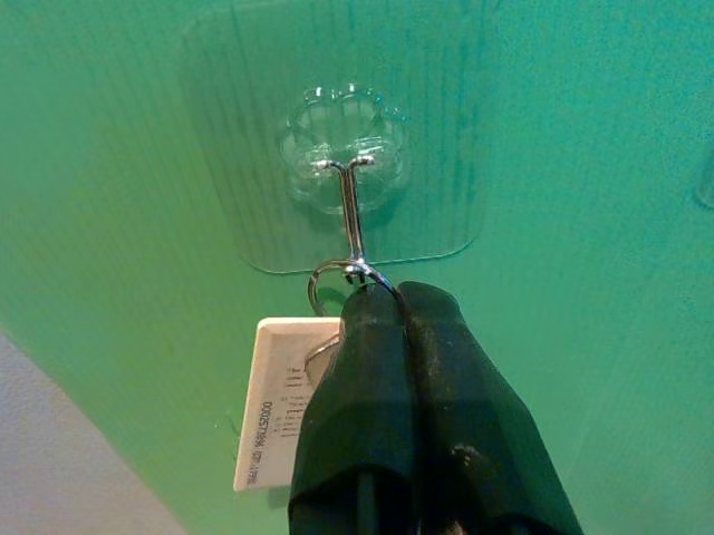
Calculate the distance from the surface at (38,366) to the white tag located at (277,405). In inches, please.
3.2 inches
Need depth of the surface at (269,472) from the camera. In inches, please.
5.2 inches
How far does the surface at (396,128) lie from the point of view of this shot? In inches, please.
3.8 inches
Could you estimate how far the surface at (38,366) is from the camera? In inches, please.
5.5 inches
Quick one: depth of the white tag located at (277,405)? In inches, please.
4.6 inches
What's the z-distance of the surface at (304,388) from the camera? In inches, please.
4.5 inches
